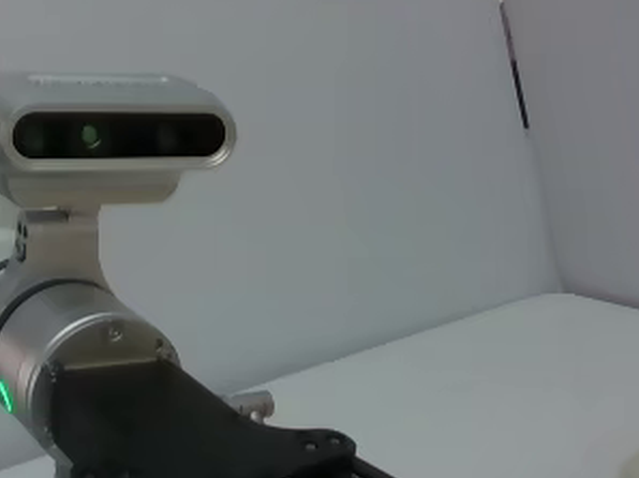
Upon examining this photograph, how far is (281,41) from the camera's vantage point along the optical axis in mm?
954

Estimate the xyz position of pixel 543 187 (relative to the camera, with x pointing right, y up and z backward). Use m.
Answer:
(0.173, 0.040, -1.027)

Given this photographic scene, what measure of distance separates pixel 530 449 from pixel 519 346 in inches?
7.97

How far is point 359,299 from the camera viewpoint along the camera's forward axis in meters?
1.006

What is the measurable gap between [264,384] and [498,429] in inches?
9.40

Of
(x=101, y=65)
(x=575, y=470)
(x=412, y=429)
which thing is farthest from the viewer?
(x=101, y=65)

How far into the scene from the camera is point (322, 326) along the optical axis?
1.002m

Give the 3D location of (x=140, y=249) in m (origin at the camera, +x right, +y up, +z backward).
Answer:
(-0.132, -0.008, -0.948)

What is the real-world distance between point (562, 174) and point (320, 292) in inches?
7.92

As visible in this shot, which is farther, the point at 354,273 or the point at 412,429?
the point at 354,273

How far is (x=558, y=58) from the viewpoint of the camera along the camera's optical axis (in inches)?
37.60

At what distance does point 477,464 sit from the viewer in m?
0.730

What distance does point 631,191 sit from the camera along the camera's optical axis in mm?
922

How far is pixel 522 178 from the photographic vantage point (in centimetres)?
102.7

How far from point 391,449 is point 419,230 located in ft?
0.876

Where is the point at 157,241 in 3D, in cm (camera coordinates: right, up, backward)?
(-11.9, -0.1, -95.1)

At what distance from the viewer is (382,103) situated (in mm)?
985

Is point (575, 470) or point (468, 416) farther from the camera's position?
point (468, 416)

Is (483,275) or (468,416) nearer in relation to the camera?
(468,416)

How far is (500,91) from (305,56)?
15.7 cm

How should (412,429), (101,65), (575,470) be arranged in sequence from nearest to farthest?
(575,470), (412,429), (101,65)

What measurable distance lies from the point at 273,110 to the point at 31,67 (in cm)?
18.0

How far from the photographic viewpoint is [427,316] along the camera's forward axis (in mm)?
1025
